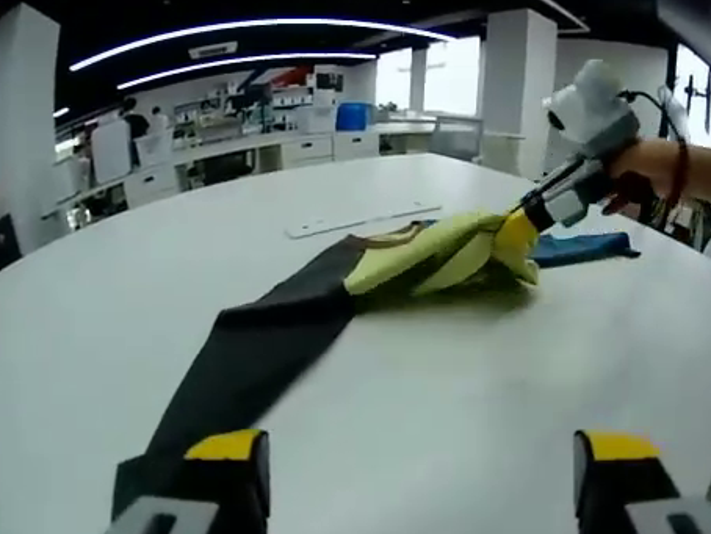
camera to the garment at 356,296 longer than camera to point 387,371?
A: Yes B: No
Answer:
A
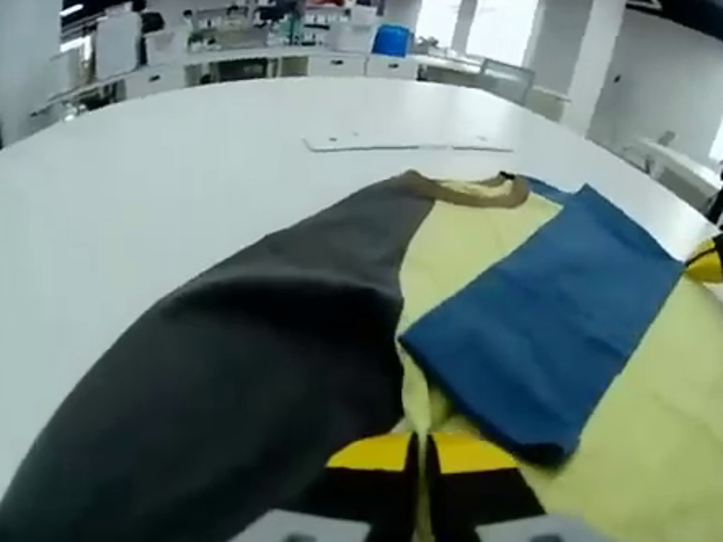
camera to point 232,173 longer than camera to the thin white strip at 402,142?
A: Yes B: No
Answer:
B
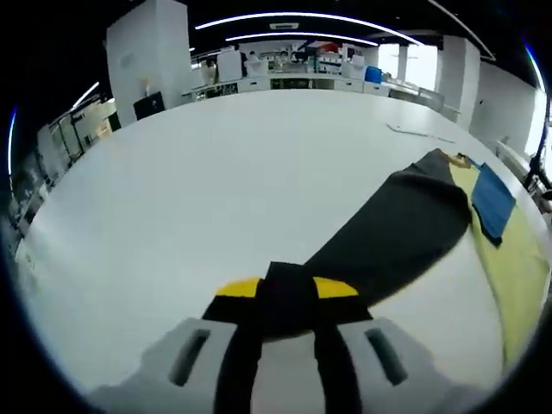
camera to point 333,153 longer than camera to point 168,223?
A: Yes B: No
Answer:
A
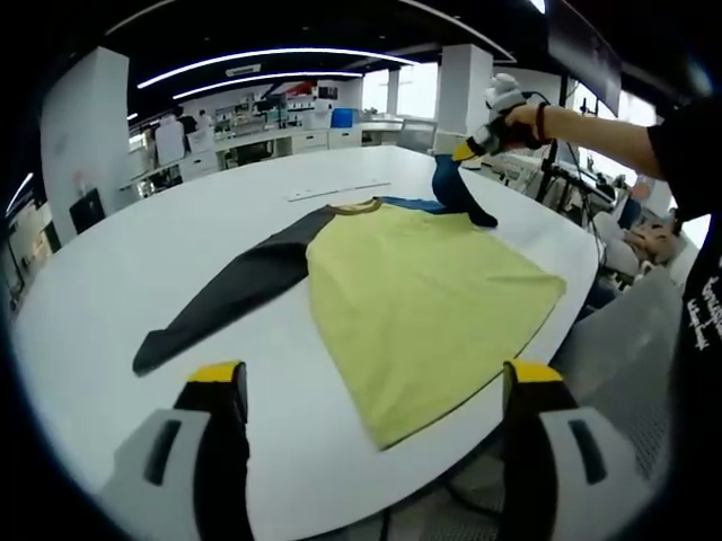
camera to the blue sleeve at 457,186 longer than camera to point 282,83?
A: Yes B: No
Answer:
B
